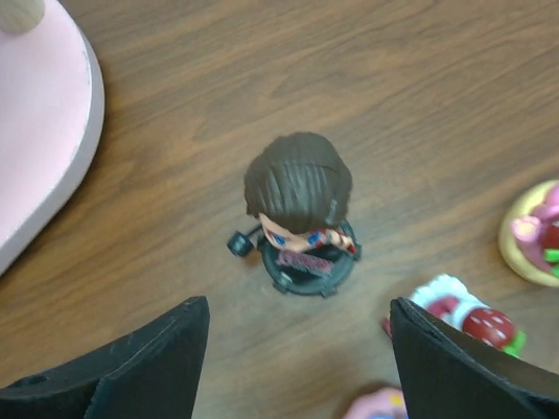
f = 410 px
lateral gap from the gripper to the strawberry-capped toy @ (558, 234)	right: 12.1 cm
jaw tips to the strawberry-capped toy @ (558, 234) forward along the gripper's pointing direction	4.8 cm
